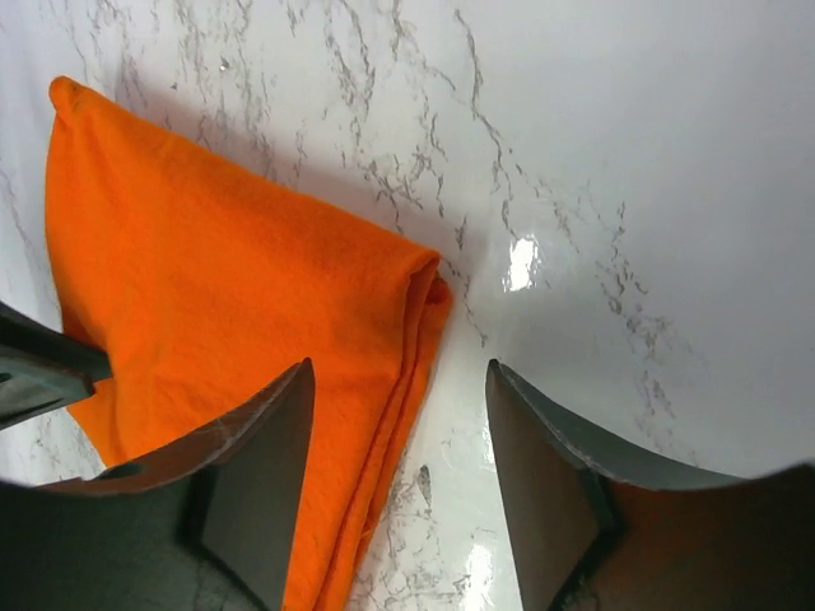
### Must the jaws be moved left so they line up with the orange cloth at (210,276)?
Yes

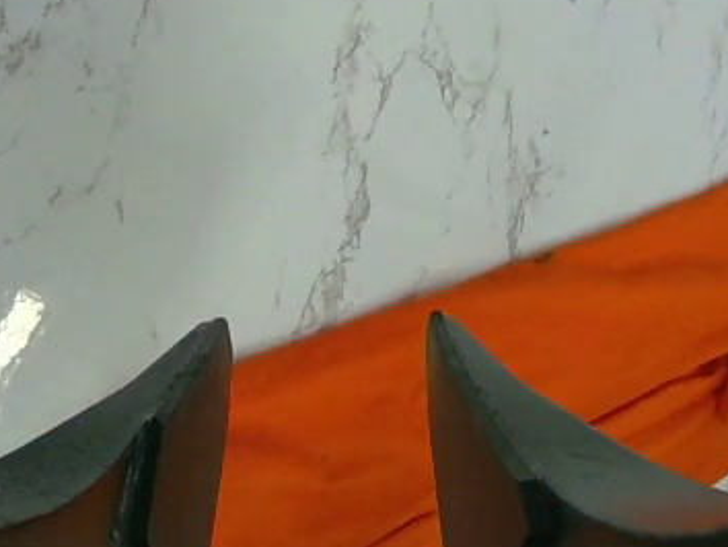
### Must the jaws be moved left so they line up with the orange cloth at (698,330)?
No

